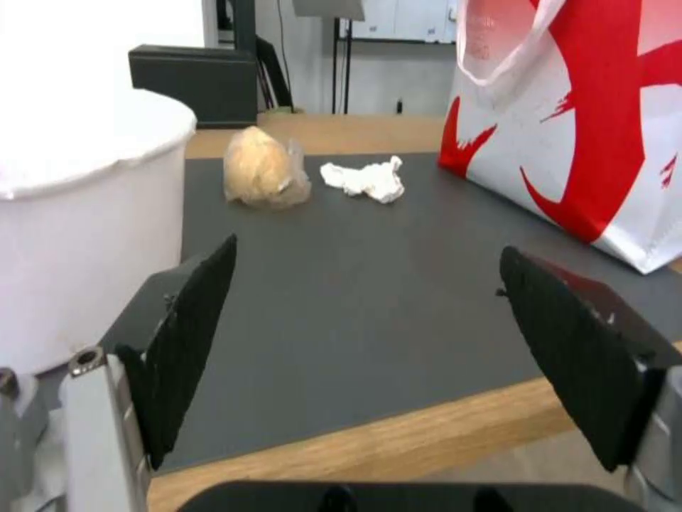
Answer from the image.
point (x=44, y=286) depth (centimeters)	17.4
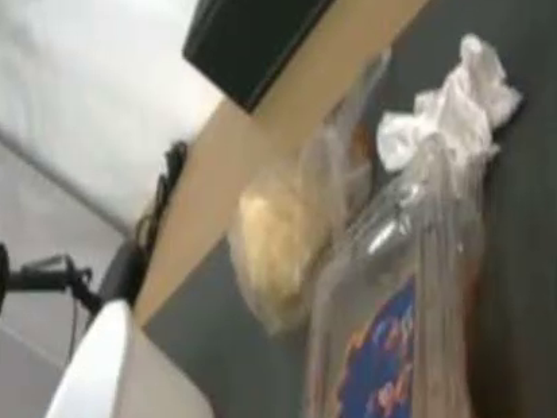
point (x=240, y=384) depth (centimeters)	46.9
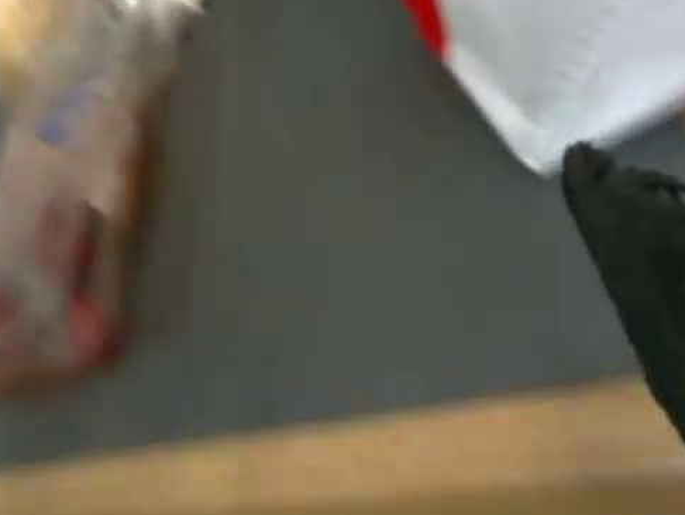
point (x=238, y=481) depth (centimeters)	23.9
